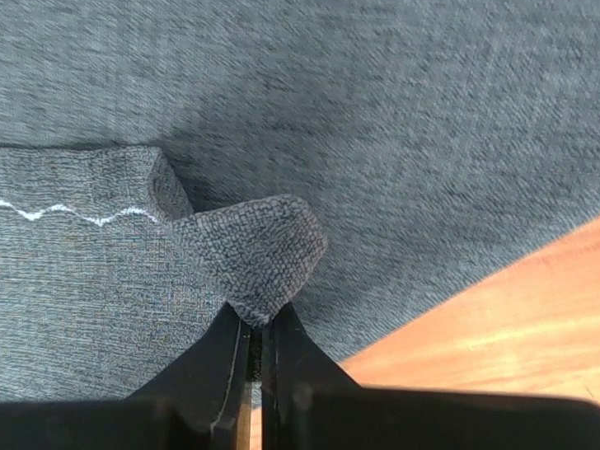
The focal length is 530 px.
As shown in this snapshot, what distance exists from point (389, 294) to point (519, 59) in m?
0.077

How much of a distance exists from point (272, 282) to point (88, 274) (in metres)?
0.081

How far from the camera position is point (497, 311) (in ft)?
0.576

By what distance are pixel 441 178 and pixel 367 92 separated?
0.033m

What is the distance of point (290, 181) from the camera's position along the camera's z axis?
0.162 metres

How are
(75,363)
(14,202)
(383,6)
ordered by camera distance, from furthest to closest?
(75,363) > (14,202) > (383,6)

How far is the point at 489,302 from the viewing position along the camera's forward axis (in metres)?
0.175

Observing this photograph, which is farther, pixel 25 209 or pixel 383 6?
pixel 25 209

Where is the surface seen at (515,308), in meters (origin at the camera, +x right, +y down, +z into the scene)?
(0.068, 0.027, 0.175)

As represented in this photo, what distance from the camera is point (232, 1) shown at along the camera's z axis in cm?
14.5

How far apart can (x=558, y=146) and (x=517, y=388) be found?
8.4 cm

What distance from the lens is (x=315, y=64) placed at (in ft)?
0.492

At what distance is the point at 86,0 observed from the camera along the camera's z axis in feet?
0.479

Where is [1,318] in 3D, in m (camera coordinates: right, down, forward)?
(-0.107, 0.033, 0.180)

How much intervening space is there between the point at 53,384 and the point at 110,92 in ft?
0.363

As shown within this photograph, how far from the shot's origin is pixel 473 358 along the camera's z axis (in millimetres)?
182

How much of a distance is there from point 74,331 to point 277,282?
97mm

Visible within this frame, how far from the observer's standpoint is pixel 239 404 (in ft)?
0.260

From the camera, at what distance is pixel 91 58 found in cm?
15.1

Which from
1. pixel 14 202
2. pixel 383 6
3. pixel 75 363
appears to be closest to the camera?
pixel 383 6

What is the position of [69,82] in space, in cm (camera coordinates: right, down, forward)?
(-6.9, -4.2, 15.4)

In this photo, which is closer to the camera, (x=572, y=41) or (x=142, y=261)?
(x=572, y=41)
